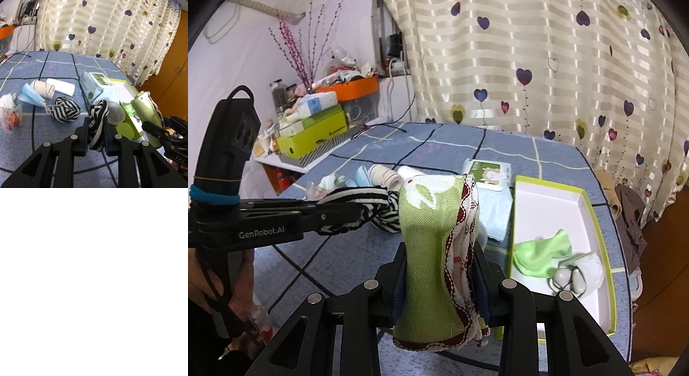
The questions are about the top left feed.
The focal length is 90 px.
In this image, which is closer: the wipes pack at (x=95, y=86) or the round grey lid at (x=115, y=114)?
The round grey lid
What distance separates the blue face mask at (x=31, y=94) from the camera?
~19.3 cm
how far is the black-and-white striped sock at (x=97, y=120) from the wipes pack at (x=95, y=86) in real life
~18.4 cm
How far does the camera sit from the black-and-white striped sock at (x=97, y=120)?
~9.8 cm
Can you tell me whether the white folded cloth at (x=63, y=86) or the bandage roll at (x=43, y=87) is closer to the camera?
The bandage roll
